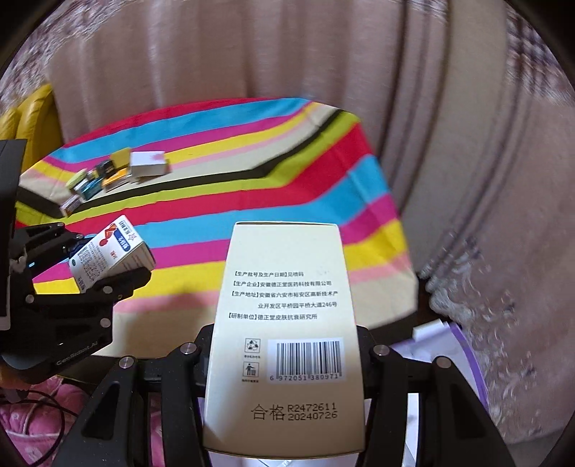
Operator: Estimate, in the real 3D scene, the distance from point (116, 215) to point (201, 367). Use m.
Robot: 0.41
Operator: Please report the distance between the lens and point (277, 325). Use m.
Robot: 0.08
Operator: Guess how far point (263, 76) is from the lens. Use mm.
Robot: 442
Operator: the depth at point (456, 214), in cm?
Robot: 65
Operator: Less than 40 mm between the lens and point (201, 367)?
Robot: No.
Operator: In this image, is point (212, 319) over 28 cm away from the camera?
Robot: No.
